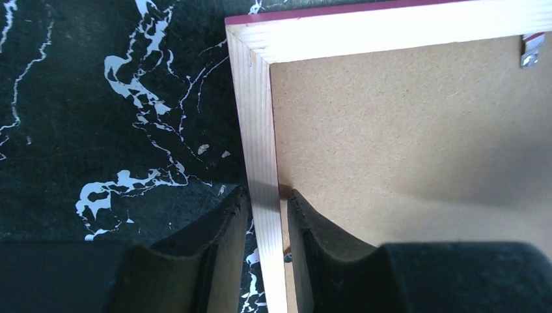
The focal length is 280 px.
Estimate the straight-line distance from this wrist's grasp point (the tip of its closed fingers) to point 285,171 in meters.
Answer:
0.016

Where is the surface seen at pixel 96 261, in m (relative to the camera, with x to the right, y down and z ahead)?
(-0.020, 0.012, 0.032)

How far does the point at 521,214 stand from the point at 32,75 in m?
0.294

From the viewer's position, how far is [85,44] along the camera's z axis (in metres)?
0.108

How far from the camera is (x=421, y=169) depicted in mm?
162

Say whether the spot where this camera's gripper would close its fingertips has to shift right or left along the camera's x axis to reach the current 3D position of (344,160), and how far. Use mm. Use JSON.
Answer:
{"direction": "right", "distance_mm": 42}

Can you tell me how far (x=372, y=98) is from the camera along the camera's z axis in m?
0.133

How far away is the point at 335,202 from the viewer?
0.171m

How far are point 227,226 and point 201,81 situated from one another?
6.6 cm

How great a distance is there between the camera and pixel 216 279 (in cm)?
6.7

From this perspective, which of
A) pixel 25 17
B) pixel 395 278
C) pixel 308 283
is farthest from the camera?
pixel 25 17

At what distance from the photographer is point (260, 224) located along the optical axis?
0.162 metres

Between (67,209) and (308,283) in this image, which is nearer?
(308,283)

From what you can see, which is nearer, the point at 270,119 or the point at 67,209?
the point at 270,119

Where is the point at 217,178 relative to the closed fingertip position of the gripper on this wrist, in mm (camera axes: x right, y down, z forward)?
(-27, -7, 4)

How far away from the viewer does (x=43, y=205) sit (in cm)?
14.7

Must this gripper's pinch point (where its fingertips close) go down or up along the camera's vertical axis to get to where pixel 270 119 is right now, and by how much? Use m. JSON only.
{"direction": "up", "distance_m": 0.036}

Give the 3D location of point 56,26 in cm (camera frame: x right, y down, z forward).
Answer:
(-8.0, -5.0, 10.4)

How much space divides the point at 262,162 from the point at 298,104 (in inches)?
1.29

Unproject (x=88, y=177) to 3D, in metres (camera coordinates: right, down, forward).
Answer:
(-0.093, 0.009, 0.141)

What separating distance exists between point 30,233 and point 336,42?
18.9 centimetres

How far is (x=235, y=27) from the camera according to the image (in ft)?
0.348

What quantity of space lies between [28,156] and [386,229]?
20.7cm

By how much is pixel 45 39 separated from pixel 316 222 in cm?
12.1

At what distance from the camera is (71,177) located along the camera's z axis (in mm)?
140

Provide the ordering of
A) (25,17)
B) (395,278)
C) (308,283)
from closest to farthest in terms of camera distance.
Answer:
(395,278) → (308,283) → (25,17)

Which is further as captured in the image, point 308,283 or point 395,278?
point 308,283
